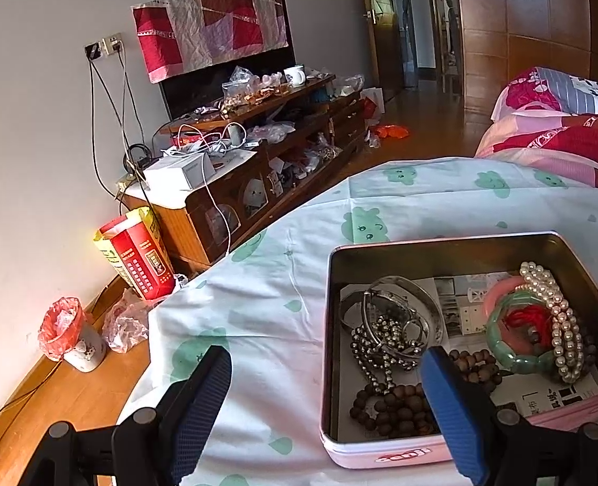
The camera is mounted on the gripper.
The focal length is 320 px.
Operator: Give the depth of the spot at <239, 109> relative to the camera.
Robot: Around 1217 millimeters.
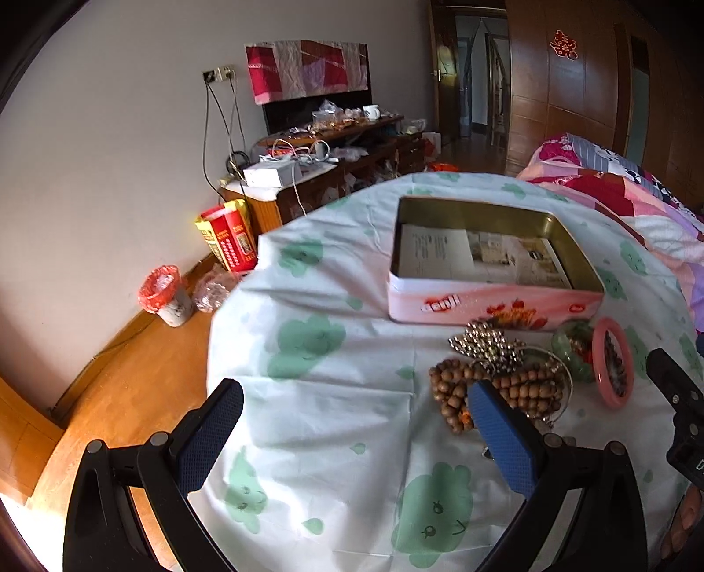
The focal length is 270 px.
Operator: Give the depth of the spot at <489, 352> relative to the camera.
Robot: Around 178 millimeters.
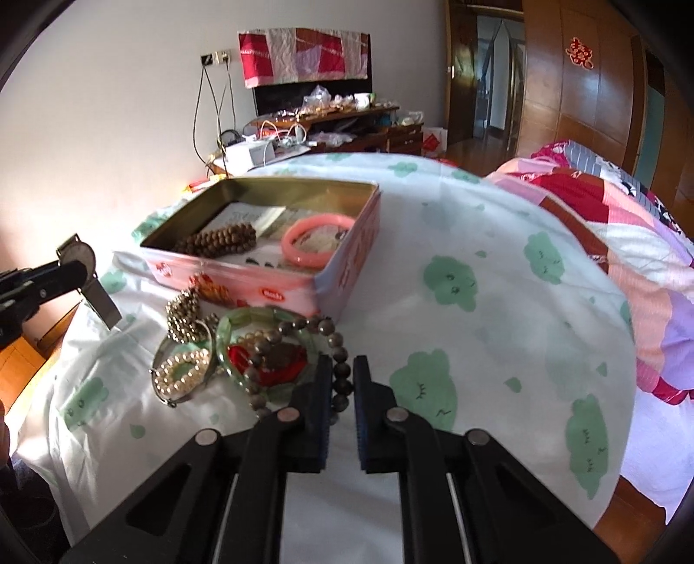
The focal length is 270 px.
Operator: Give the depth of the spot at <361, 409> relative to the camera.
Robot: Around 77 millimeters.
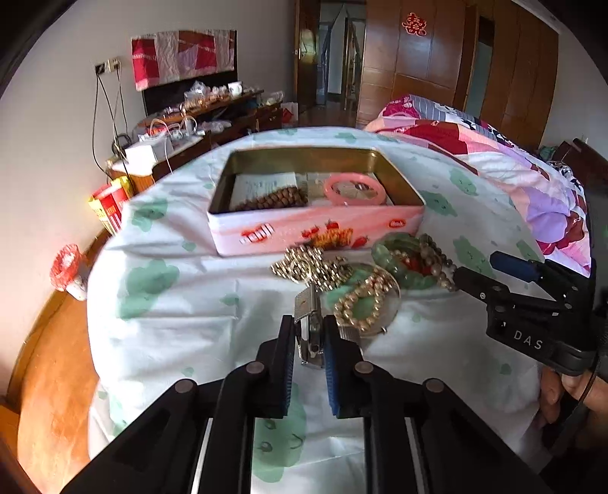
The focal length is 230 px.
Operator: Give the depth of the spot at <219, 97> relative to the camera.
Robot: Around 1074 millimeters.
